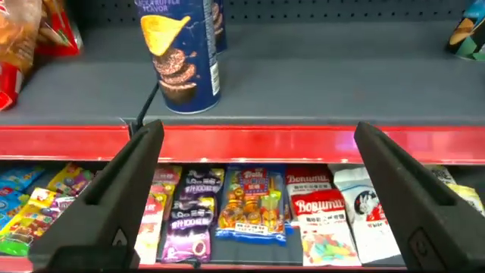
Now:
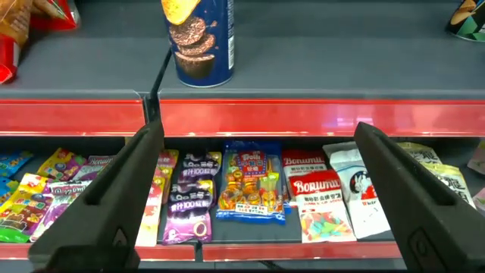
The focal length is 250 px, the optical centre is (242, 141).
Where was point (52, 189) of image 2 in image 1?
[59, 203]
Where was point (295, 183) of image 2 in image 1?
[297, 203]
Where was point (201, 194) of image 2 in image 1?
[202, 212]
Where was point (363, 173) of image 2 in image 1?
[368, 193]
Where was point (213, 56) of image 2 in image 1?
[195, 84]
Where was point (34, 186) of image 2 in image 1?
[43, 201]
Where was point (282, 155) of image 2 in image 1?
[285, 172]
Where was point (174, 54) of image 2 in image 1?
[159, 82]
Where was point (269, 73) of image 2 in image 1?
[255, 98]
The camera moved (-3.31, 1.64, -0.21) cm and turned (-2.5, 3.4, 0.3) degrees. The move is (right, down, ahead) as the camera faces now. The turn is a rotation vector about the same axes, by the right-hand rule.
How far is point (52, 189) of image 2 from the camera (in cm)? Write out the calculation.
Same point in image 1: (59, 203)
Lens distortion: small
Corrected for the turn = (59, 203) rotated by (2.5, -3.4, -0.3) degrees = (38, 195)
Parallax in x = 38 - 52 = -14 px
Pixels from centre = 38 - 242 = -204 px
Depth = (focal length * move right - pixels from centre * move ahead) / parallax = (250 * (-3.31) - (-204) * (-0.21)) / (-14) = (-827.5 - 42.84) / (-14) = -870.34 / (-14) = 62.2 cm
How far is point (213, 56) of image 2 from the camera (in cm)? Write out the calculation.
Same point in image 1: (195, 84)
Lens distortion: small
Corrected for the turn = (195, 84) rotated by (2.5, -3.4, -0.3) degrees = (178, 72)
Parallax in x = 178 - 213 = -35 px
Pixels from centre = 178 - 242 = -64 px
Depth = (focal length * move right - pixels from centre * move ahead) / parallax = (250 * (-3.31) - (-64) * (-0.21)) / (-35) = (-827.5 - 13.44) / (-35) = -840.94 / (-35) = 24.0 cm
